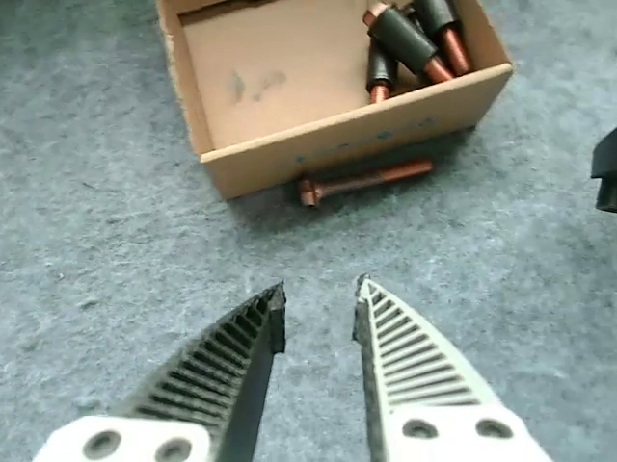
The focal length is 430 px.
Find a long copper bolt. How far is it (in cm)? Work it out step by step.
Position in the image: (313, 192)
Opposite edges: (300, 194), (421, 174)
Size in pixels = sqrt((421 - 300)^2 + (194 - 174)^2) = 123 px
True size: about 6.9 cm
Depth = focal length * true size / size in pixels = 430 * 6.9 / 123 = 24.1 cm
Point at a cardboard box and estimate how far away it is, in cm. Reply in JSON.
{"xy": [268, 74], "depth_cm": 26.4}
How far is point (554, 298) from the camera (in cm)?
21.8
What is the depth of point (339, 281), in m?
0.228
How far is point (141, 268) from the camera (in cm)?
23.6
